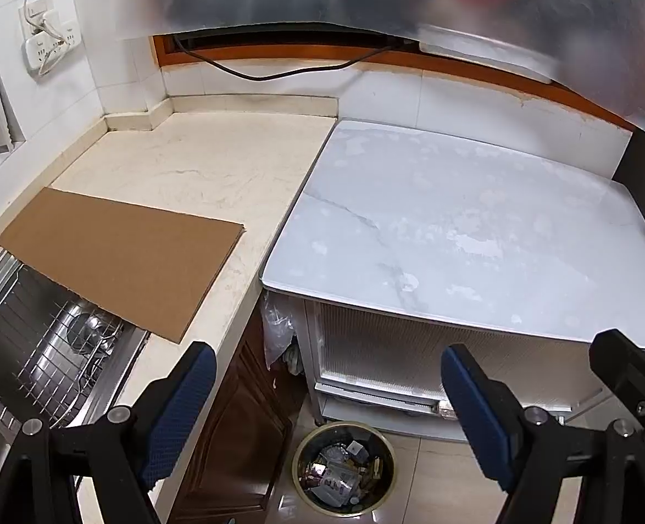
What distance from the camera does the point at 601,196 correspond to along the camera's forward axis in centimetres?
47.8

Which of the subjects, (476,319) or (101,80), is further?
(101,80)

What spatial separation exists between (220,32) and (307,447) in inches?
36.60

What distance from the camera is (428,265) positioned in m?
0.38

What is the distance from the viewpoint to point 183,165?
52.4 cm

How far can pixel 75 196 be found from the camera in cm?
46.9

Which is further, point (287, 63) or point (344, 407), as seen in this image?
point (344, 407)

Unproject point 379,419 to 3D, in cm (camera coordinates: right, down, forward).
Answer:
(15.4, 43.1, 85.2)

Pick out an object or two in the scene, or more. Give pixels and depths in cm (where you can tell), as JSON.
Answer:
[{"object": "beige counter", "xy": [206, 154], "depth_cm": 54.3}, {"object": "white marble table", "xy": [477, 226], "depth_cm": 42.1}, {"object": "flat cardboard sheet", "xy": [124, 263], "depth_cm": 35.7}, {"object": "steel sink", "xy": [41, 346]}, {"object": "round trash bin", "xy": [345, 467], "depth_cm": 77.8}]

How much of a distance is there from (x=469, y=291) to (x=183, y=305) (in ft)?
1.00

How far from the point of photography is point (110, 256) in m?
0.37

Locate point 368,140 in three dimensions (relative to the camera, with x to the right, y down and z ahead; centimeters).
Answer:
(7.9, -21.0, 55.8)

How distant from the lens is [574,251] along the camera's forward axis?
39.0cm

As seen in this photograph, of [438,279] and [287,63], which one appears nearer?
[438,279]

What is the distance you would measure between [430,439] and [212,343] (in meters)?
0.84

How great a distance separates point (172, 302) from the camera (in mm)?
321

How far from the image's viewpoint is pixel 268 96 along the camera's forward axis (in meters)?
0.61

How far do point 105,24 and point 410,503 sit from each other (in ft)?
4.60
